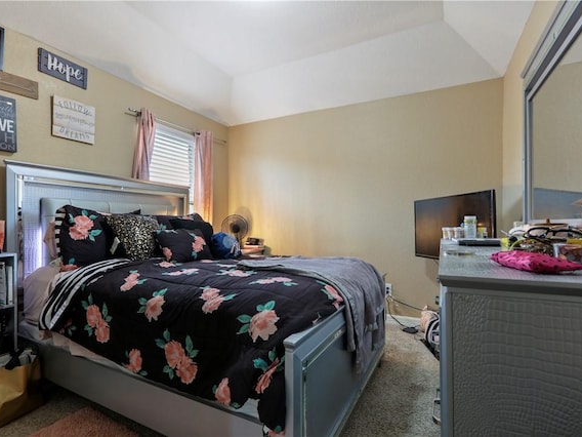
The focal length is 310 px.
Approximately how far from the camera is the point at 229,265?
210cm

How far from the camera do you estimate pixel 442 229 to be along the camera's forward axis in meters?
2.71

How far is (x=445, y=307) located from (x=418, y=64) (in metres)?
3.08

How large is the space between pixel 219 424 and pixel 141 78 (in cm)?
313

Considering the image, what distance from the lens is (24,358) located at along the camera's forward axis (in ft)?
5.98

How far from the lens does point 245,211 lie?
14.4 feet

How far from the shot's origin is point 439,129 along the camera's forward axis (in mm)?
3269

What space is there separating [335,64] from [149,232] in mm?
2620

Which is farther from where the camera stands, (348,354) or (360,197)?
(360,197)

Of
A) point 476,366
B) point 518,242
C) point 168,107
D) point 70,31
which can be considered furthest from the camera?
point 168,107

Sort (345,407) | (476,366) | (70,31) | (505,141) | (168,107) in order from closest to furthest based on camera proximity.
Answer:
(476,366), (345,407), (70,31), (505,141), (168,107)

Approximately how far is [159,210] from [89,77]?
1345 mm

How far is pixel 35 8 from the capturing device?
7.07ft

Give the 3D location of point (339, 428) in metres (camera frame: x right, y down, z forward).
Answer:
(0.23, 1.01, 1.49)

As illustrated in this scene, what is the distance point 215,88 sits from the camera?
380 centimetres

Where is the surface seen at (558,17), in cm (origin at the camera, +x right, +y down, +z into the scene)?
(131, -98, 152)

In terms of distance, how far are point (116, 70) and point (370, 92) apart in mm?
2630

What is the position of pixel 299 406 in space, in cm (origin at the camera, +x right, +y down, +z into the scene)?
(3, 67, 110)

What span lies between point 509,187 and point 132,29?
3.60 meters

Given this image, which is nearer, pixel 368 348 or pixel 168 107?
pixel 368 348

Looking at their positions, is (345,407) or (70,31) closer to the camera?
(345,407)

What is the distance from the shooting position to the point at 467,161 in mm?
3139

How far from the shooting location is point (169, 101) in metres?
3.47
